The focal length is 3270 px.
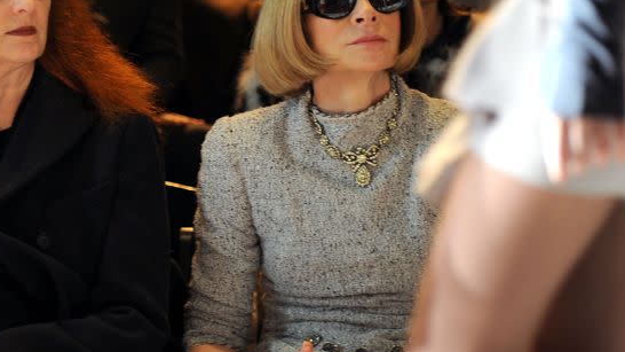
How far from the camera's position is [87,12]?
6.19 meters

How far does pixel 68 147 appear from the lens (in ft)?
18.8

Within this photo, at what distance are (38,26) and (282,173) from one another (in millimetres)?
516

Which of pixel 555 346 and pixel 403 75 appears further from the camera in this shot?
pixel 403 75

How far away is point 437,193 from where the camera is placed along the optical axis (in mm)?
3835

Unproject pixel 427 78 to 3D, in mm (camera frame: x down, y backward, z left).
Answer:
(-201, -6781, -238)

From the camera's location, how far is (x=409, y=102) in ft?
19.6

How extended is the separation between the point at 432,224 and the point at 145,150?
0.53m

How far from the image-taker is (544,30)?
359 cm

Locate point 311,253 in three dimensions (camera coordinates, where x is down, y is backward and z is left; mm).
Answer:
(137, -5753, 1)

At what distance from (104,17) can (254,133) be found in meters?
1.30

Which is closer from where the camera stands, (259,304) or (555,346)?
(555,346)

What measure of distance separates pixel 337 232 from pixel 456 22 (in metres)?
1.30

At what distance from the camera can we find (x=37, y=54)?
5887 mm

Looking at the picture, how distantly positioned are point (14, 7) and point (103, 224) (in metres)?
0.45

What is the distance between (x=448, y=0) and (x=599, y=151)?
12.3 ft

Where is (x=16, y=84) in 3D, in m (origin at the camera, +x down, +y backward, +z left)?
(-0.17, -5.94, 0.54)

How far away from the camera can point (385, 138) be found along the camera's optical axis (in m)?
5.86

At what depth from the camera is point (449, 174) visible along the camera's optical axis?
3783 millimetres

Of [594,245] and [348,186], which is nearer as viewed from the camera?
[594,245]

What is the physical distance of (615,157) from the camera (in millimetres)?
3453
